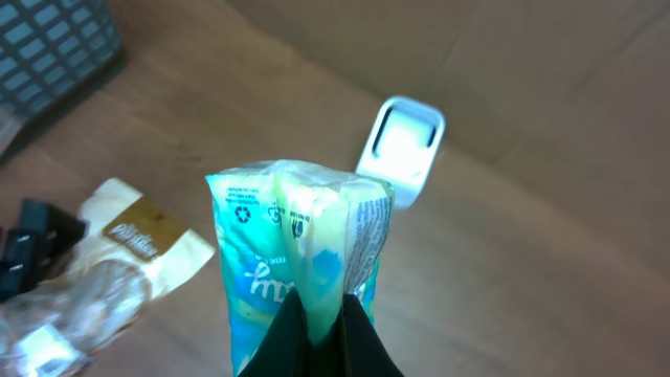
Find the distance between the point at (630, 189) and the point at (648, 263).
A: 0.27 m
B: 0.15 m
B
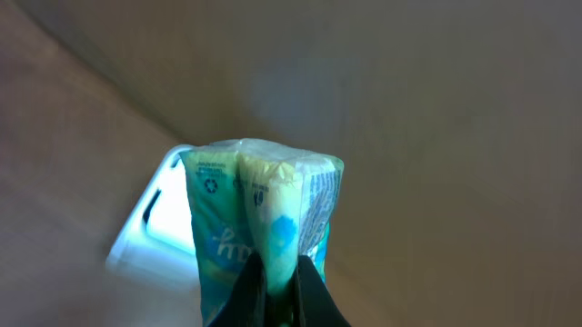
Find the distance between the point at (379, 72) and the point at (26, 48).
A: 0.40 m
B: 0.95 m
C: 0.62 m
A
